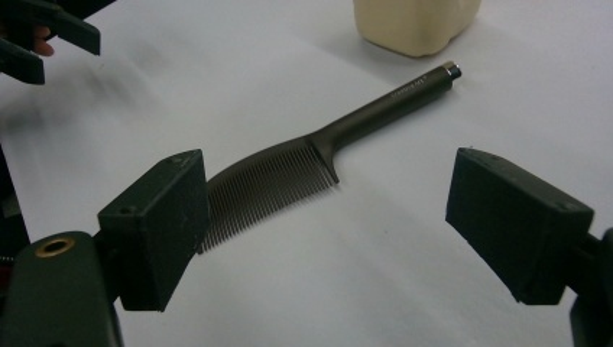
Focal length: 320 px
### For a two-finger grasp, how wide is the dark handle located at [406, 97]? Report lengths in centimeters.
Roughly 1.7 cm.

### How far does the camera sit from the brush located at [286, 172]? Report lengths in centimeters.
About 21.6 cm.

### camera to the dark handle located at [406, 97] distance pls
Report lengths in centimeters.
It's roughly 21.9 cm from the lens.

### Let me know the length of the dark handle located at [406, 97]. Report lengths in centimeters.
Maybe 11.1 cm.

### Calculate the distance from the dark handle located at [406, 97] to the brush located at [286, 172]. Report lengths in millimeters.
About 99 mm.

